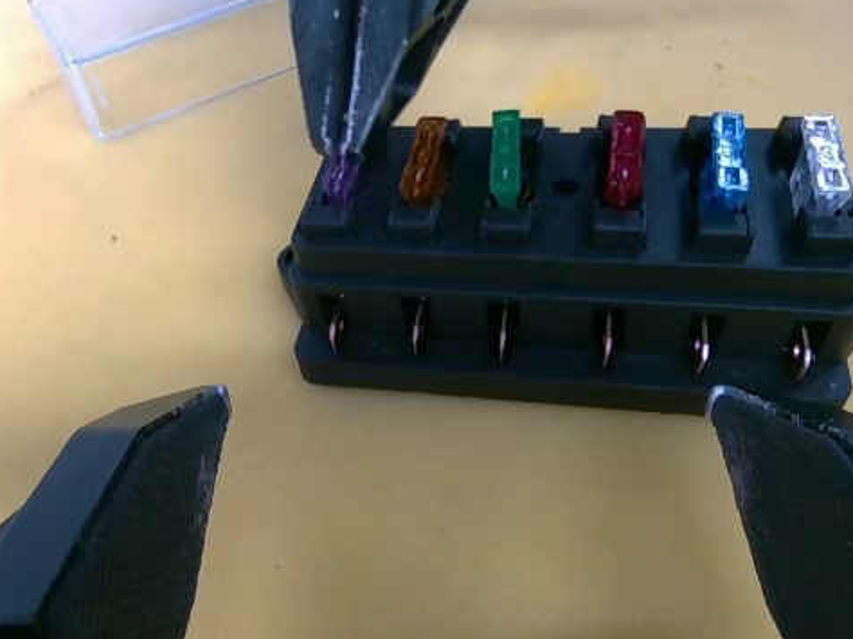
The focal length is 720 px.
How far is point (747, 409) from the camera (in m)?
0.093
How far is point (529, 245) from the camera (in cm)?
11.5
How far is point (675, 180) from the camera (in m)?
0.122
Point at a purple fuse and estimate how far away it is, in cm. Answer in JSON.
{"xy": [342, 170], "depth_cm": 12.0}
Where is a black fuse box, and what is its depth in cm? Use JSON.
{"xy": [564, 296], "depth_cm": 11.7}
